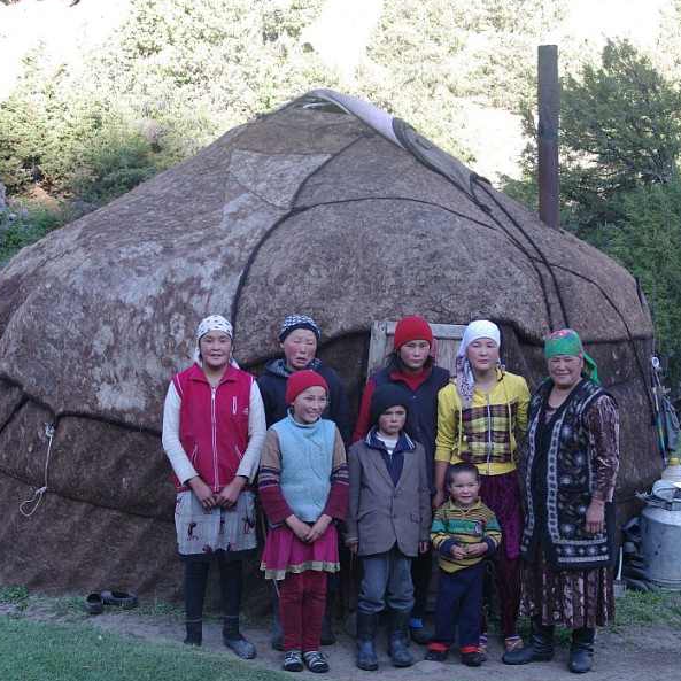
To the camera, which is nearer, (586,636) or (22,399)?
(586,636)

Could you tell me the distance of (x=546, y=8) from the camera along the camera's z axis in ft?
116

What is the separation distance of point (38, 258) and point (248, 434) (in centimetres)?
241

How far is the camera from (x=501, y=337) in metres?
5.32

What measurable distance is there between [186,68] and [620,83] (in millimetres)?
9583

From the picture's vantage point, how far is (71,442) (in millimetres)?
5381

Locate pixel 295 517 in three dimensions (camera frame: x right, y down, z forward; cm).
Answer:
(-19, 74, 430)

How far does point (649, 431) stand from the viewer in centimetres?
633

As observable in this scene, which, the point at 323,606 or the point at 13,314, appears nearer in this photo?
the point at 323,606

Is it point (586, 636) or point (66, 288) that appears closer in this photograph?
point (586, 636)

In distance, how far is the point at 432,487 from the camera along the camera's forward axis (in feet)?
15.4

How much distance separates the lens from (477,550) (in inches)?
174

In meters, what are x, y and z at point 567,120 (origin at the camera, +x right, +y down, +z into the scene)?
(4.08, -3.96, 18.39)

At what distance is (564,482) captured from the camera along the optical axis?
4.40 metres

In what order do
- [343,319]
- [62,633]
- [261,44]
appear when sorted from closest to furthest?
[62,633] < [343,319] < [261,44]

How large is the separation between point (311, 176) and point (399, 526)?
2.47m

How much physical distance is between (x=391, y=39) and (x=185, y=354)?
89.0ft

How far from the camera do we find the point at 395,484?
4.47 meters

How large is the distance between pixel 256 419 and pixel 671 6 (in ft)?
90.1

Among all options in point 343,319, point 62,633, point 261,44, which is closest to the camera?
point 62,633

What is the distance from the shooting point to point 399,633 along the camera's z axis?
4519 millimetres

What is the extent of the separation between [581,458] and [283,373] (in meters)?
1.37

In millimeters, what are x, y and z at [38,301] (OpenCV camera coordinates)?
(-1662, -215, 5657)
